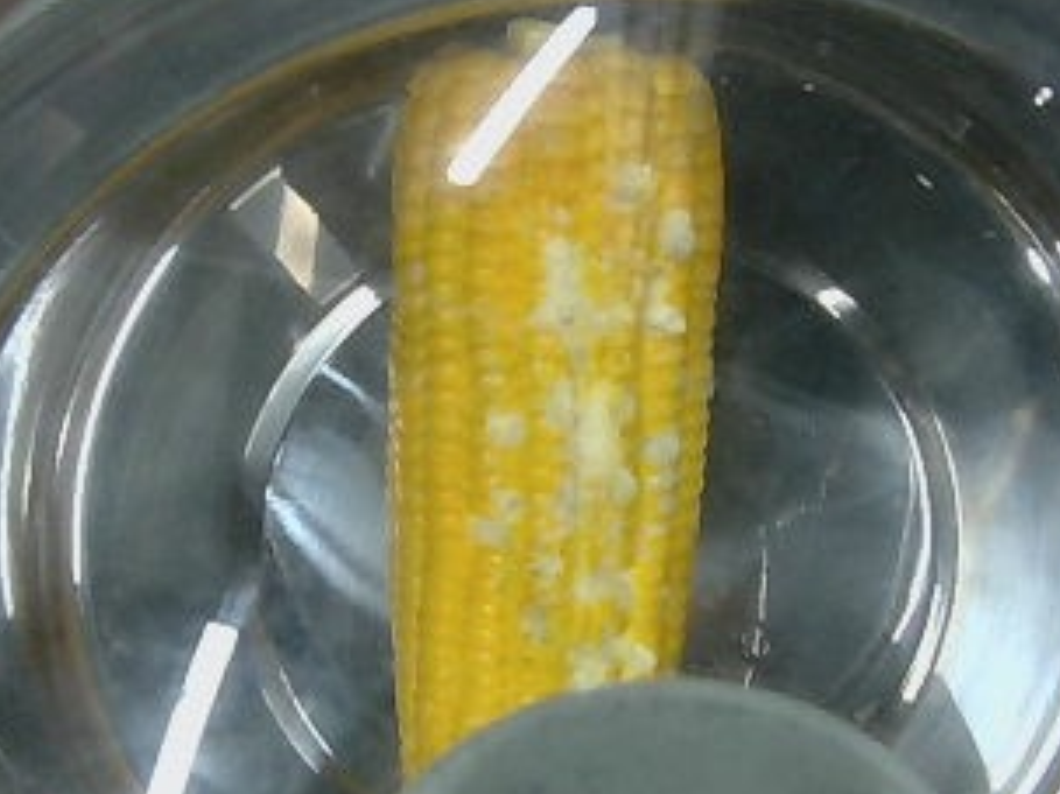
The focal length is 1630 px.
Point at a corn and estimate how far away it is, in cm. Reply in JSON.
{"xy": [557, 183], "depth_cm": 22.7}
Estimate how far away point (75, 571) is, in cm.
27.8
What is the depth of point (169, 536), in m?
0.290
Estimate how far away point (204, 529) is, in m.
0.294
